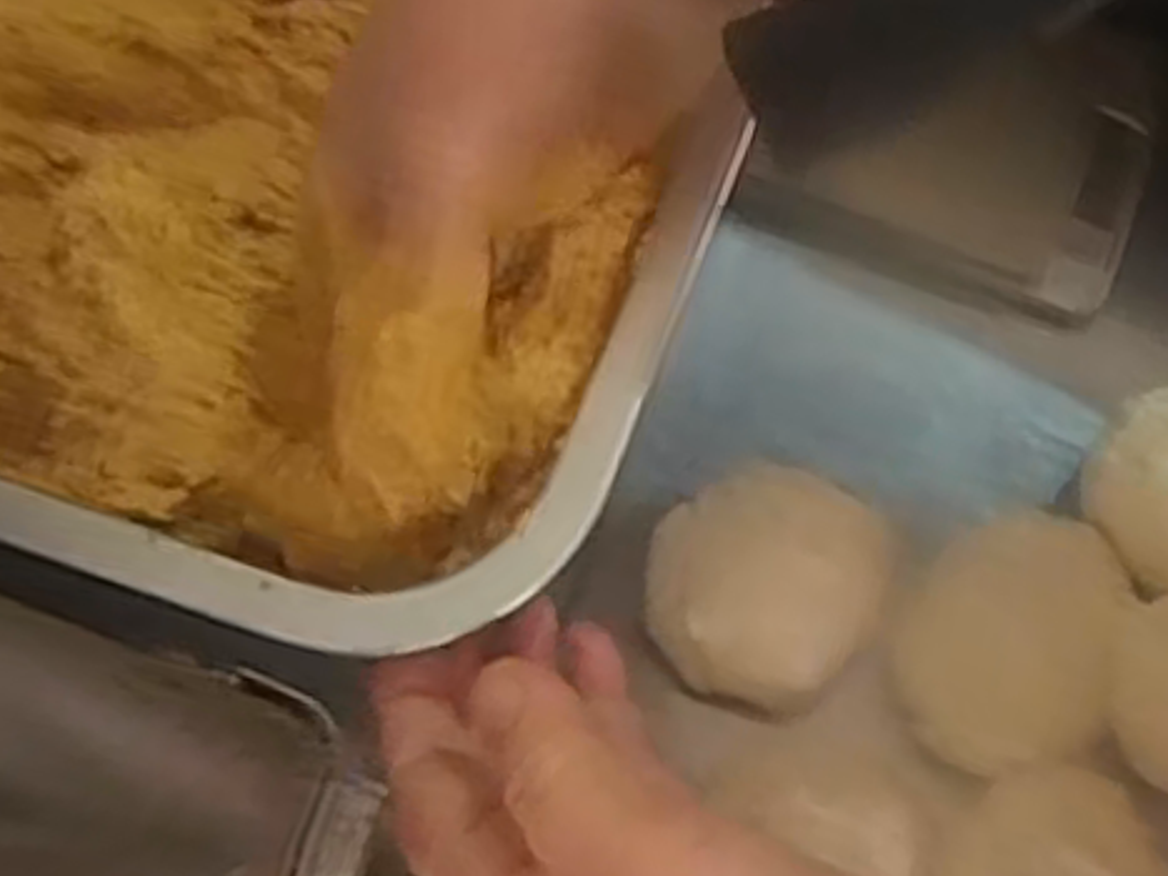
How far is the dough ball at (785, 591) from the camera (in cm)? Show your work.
Edges: (642, 589), (891, 589)
Physical span ≈ 7.2 cm
Span in the image = 891 − 642 = 249 px
Focal length ≈ 1490 px
Depth = focal length × physical span ÷ span in the image = 1490 × 7.2 ÷ 249 = 43.1 cm
